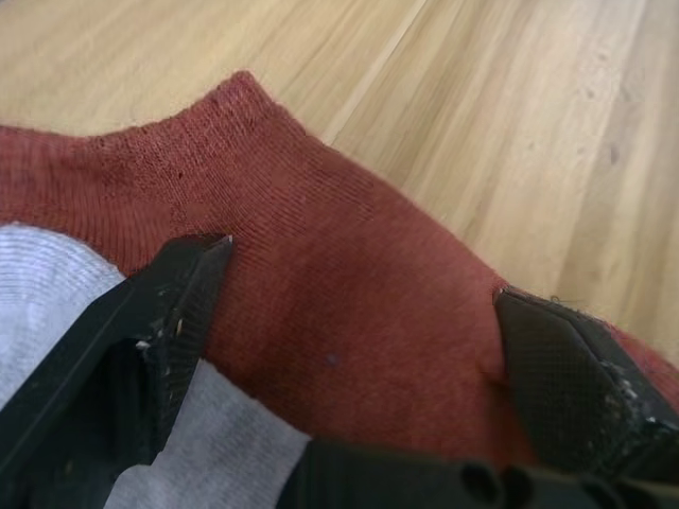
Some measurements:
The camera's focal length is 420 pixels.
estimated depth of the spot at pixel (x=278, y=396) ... 8.8 cm.
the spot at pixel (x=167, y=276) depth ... 7.2 cm.
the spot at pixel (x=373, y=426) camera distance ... 8.8 cm.
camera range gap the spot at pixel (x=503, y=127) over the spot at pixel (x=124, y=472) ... 7.9 cm.
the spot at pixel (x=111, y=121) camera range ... 12.0 cm.
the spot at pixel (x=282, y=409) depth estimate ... 8.7 cm.
